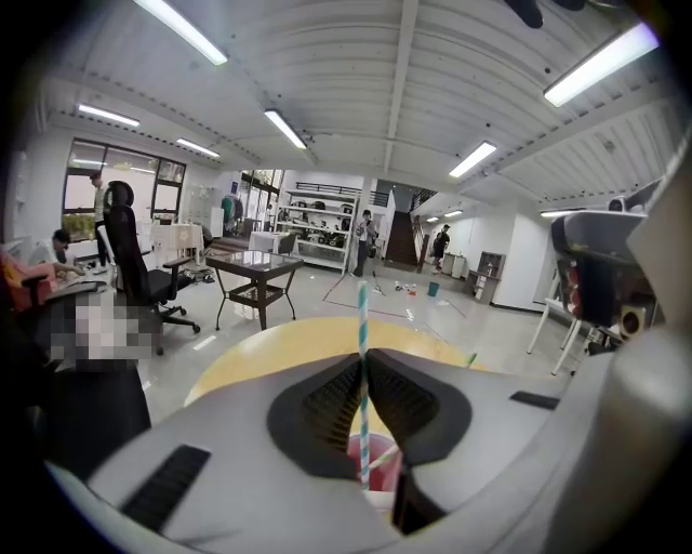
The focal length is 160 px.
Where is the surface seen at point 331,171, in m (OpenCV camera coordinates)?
(-0.587, -2.432, 3.503)

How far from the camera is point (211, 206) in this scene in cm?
324.9

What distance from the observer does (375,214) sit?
181.91 inches

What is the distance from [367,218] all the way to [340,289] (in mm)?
1614

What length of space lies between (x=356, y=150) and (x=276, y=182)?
2700 mm

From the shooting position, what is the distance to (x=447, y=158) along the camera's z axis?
2346mm

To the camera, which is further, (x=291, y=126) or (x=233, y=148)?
(x=233, y=148)

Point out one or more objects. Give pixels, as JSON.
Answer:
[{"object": "blue-and-white striped straw", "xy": [363, 325]}]

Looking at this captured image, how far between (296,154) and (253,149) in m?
1.049

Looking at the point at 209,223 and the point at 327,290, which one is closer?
the point at 327,290

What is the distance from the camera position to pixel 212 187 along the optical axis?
123.23 inches

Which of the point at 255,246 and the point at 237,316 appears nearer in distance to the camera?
the point at 237,316

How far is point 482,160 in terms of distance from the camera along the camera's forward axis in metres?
1.991

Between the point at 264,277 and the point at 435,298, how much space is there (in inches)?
125.94

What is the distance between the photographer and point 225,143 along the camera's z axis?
7.634 ft

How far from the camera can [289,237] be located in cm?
283.4

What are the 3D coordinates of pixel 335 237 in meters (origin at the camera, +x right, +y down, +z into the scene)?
(-0.460, -0.821, 3.648)

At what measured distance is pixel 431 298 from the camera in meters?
3.144
